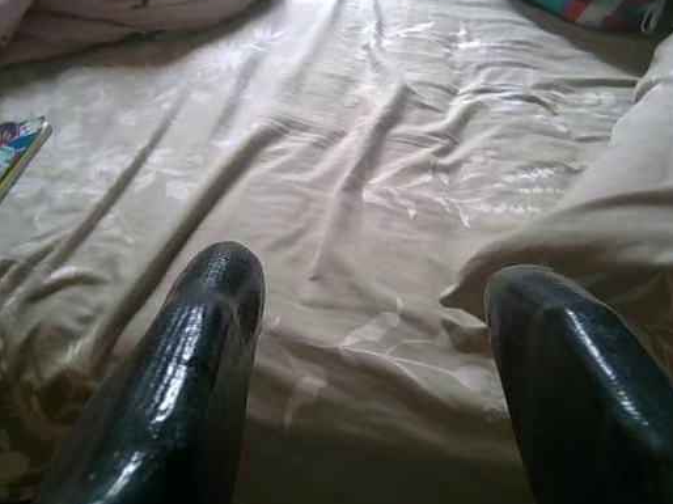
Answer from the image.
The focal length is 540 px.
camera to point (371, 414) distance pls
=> about 394 millimetres
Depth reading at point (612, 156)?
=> about 456 millimetres
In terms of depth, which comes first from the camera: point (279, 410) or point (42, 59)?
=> point (279, 410)
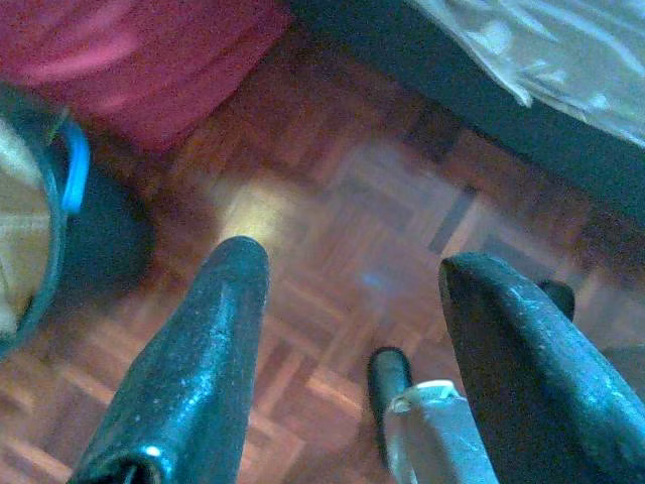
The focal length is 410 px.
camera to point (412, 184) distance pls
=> about 645 millimetres
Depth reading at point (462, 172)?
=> about 644 millimetres
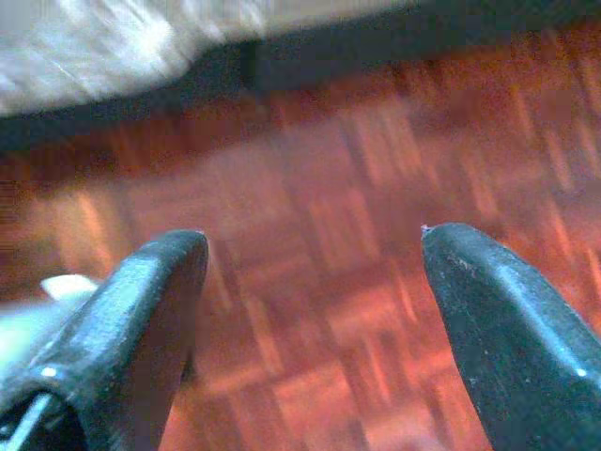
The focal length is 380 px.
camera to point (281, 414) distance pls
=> about 653 millimetres
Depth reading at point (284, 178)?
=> about 665 millimetres
